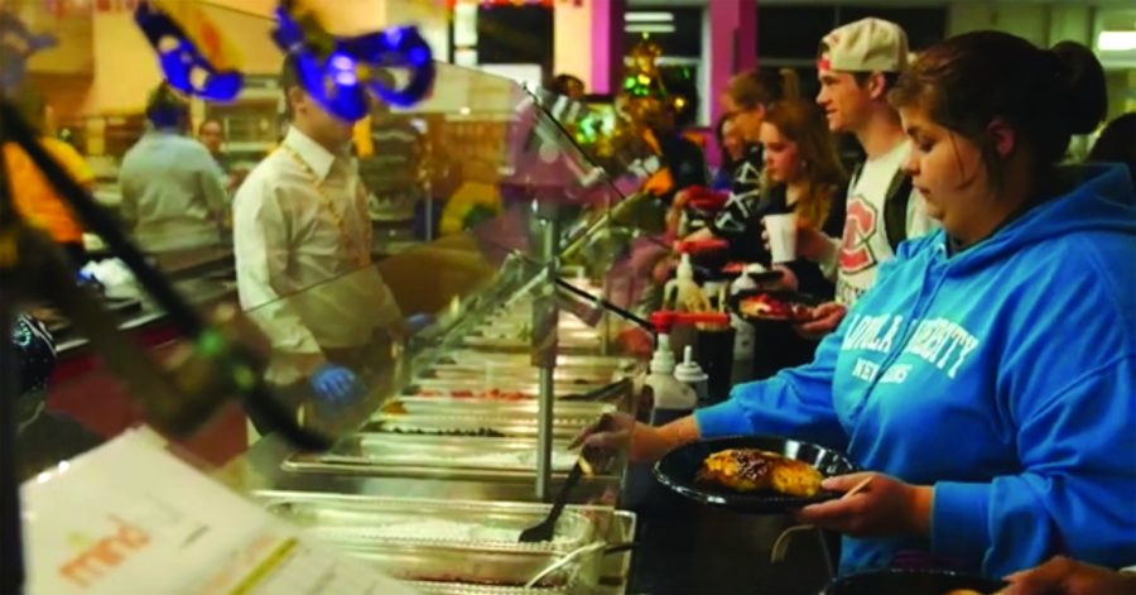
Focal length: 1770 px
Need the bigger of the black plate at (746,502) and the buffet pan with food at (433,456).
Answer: the buffet pan with food
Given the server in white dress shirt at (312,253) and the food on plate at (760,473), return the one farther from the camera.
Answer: the server in white dress shirt
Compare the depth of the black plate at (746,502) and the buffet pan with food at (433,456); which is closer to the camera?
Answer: the black plate
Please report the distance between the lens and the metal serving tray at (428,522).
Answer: 2.62 meters
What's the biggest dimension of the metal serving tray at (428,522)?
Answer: 0.48 meters
